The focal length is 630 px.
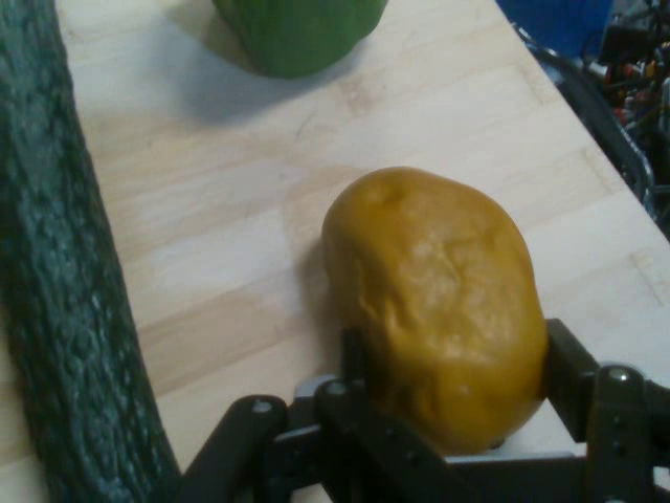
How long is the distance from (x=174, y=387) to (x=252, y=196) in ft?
0.23

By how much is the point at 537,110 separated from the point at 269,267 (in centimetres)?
12.6

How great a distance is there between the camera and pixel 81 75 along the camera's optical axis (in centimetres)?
23.7

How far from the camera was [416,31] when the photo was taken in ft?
0.86

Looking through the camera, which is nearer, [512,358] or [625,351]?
[512,358]

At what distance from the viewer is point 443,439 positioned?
0.513ft

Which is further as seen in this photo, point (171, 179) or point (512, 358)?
point (171, 179)

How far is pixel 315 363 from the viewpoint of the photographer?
0.674 feet

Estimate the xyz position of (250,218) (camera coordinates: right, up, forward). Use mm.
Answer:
(-30, 11, 223)

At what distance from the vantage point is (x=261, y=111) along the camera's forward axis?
0.783 feet

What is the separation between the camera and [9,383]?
0.646 ft

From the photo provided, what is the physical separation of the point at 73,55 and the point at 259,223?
0.10 metres

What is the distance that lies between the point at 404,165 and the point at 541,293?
0.07 metres

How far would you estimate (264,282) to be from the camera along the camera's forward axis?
0.21 meters

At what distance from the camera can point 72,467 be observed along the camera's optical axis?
0.17 m

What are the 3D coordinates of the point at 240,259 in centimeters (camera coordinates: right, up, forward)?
(-3.3, -0.3, 21.7)

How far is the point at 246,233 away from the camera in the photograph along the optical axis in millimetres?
220

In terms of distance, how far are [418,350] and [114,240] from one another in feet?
0.37

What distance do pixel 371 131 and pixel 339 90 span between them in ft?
0.07

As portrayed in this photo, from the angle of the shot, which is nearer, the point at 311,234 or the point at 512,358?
the point at 512,358

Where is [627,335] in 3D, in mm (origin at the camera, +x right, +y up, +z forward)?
(102, -30, 224)
